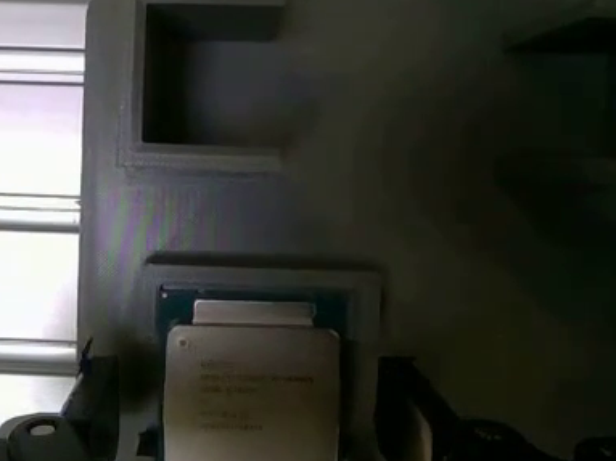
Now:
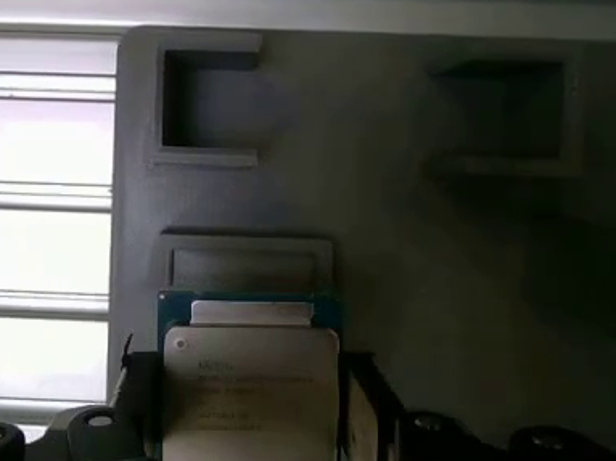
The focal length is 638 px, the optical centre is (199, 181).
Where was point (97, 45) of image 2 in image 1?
[60, 10]
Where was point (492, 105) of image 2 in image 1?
[591, 88]
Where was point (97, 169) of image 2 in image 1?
[60, 175]
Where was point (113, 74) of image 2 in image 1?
[81, 48]
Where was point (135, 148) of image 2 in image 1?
[110, 147]
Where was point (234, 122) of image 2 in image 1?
[243, 112]
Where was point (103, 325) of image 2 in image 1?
[69, 382]
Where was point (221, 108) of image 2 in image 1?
[225, 92]
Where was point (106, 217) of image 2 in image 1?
[73, 238]
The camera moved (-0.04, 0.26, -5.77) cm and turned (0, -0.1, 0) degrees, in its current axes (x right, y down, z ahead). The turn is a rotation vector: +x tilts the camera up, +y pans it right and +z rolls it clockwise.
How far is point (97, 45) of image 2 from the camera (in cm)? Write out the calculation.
Match in image 1: (60, 10)
Lens distortion: small
Corrected for the turn = (60, 10) rotated by (0, 0.1, 0) degrees = (61, 10)
Shift in x = 61 - 97 = -36 px
Pixels from centre = 61 - 199 = -138 px
Depth = (focal length * move right - pixels from centre * move ahead) / shift = (638 * (-0.04) - (-138) * (-5.77)) / (-36) = (-25.52 - 796.26) / (-36) = -821.78 / (-36) = 22.8 cm
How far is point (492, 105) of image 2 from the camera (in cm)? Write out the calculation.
Match in image 1: (591, 88)
Lens distortion: small
Corrected for the turn = (591, 88) rotated by (0, 0.1, 0) degrees = (593, 88)
Shift in x = 593 - 492 = 101 px
Pixels from centre = 593 - 199 = 394 px
Depth = (focal length * move right - pixels from centre * move ahead) / shift = (638 * (-0.04) - 394 * (-5.77)) / 101 = (-25.52 - (-2273.38)) / 101 = 2247.86 / 101 = 22.3 cm
